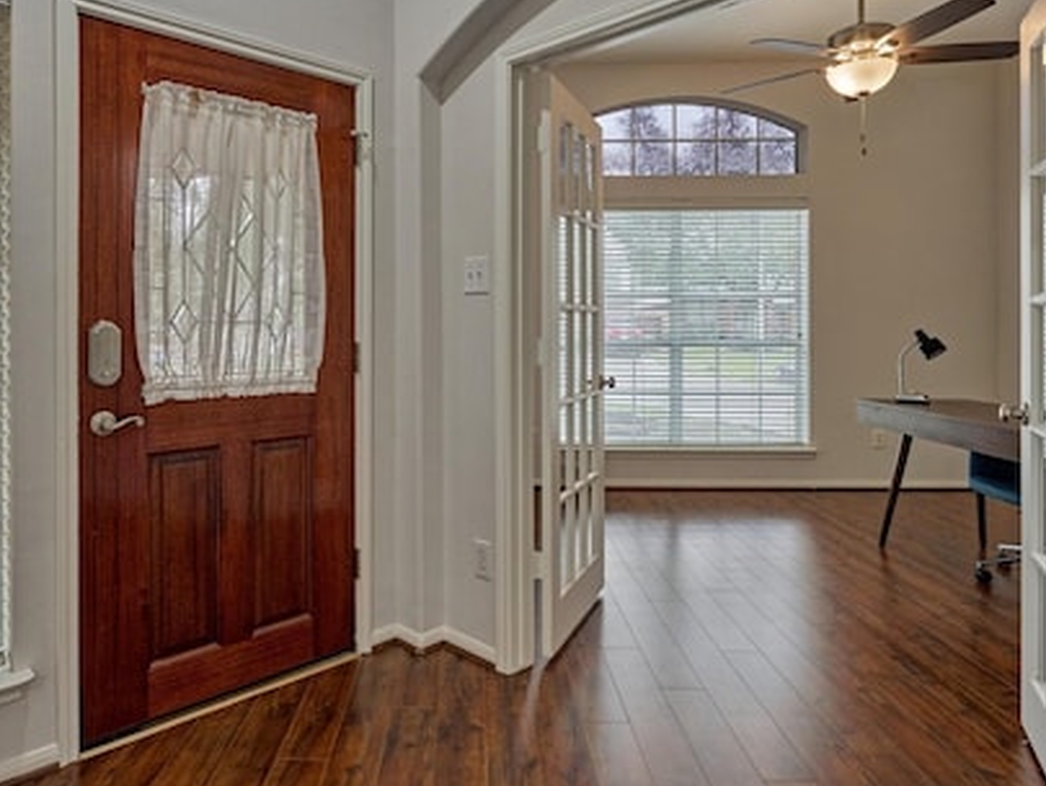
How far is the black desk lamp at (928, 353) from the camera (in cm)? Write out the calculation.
Endpoints: (927, 330), (899, 402)
Physical span ≈ 41.1 cm
Span in pixels = sqrt((927 - 899)^2 + (402 - 330)^2) = 77 px
Focal length ≈ 810 px
Distance from the camera = focal length * physical span / span in pixels = 810 * 41.1 / 77 = 432.4 cm
